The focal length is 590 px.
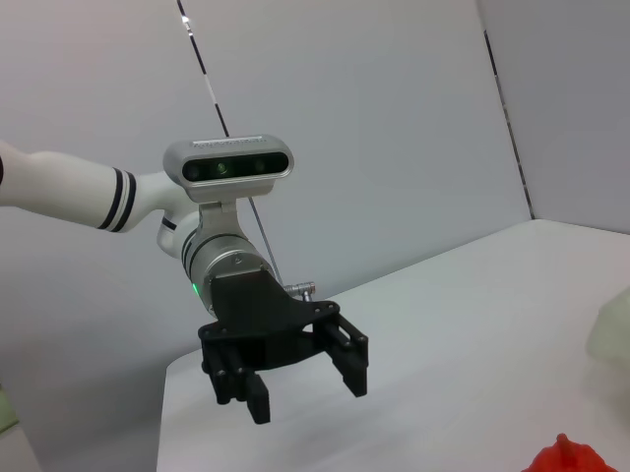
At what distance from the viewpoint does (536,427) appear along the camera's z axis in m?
0.440

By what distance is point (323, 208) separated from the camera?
89.8 centimetres

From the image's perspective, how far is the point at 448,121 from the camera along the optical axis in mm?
909

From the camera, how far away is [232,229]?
499 mm

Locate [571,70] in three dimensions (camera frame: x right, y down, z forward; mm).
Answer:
(310, -208, 748)

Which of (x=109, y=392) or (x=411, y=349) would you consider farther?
(x=109, y=392)

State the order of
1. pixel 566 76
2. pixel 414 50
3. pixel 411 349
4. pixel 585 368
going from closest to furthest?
pixel 585 368
pixel 411 349
pixel 566 76
pixel 414 50

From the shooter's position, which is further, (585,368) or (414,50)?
(414,50)

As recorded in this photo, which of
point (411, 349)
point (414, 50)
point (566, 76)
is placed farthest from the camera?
point (414, 50)

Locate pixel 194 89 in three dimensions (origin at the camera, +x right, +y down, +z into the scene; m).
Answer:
(-0.177, -0.206, 0.833)

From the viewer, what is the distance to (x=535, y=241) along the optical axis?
2.769ft

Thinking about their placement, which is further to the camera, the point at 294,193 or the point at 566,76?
the point at 294,193

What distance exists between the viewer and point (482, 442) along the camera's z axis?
1.459 feet

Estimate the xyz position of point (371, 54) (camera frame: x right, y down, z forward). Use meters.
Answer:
(0.073, -0.267, 0.871)

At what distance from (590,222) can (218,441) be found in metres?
0.571

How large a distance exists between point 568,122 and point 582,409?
18.34 inches

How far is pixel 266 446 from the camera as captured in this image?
0.547m

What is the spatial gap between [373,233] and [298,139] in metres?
0.185

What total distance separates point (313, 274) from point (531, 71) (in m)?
0.424

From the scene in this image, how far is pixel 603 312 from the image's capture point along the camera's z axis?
0.458 metres

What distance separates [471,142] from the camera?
0.921m

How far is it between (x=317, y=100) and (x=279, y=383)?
417mm

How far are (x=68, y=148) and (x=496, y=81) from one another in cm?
62.6
